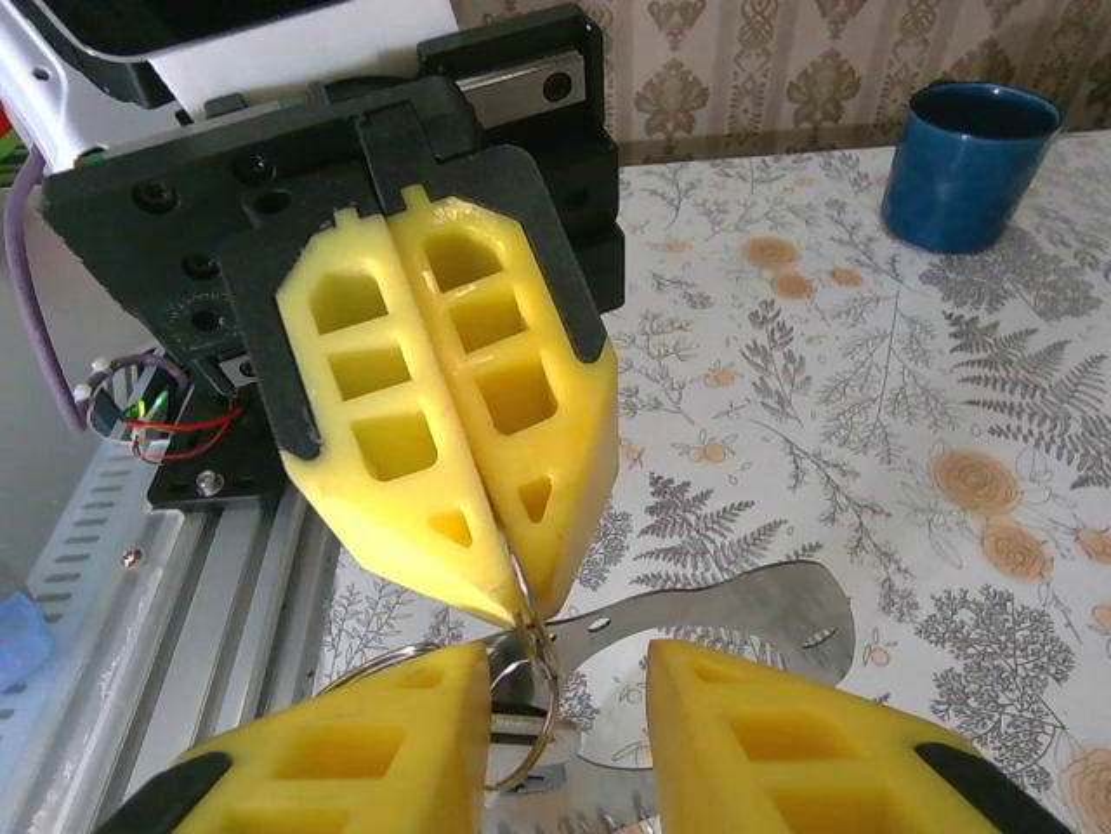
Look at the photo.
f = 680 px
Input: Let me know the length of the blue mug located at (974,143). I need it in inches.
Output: Roughly 4.6 in
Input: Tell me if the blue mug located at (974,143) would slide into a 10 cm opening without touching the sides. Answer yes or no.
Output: Yes
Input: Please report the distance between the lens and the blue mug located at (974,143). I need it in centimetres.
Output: Roughly 40.8 cm
